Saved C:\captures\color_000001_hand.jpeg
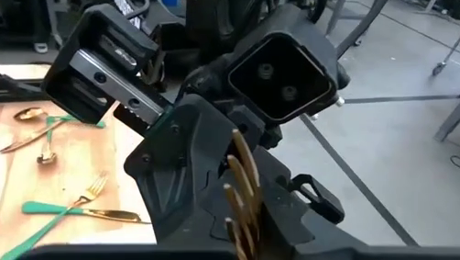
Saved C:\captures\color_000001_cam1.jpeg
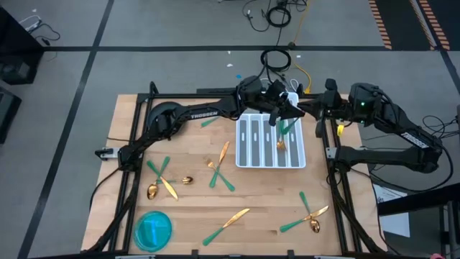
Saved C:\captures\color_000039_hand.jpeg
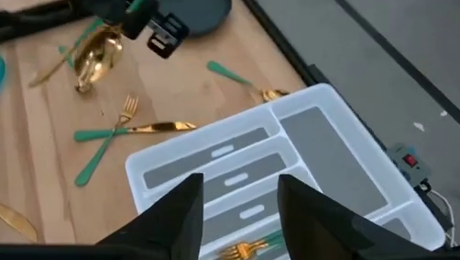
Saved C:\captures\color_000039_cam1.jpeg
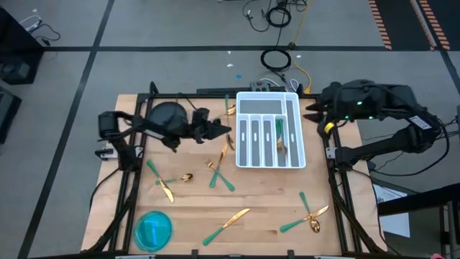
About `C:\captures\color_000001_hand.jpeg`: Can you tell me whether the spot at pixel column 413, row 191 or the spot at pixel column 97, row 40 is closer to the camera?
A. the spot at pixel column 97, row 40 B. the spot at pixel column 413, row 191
A.
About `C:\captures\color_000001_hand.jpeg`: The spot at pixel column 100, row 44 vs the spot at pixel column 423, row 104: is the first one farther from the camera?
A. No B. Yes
A.
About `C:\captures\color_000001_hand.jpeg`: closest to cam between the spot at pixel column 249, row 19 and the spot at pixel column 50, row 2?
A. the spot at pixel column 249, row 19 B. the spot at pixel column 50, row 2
A.
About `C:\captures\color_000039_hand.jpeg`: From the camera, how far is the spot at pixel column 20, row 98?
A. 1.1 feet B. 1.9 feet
B.
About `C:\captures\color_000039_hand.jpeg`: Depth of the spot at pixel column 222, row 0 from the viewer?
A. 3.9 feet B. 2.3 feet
B.
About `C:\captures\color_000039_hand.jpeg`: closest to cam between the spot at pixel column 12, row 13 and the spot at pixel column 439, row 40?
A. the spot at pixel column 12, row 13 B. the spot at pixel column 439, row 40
A.
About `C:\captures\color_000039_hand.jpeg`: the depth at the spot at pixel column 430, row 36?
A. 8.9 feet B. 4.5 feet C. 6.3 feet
C.
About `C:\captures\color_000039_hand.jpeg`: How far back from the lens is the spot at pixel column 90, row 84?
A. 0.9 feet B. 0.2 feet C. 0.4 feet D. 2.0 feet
D.
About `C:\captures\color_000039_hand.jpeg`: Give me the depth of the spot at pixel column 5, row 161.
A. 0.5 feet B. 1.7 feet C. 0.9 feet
B.
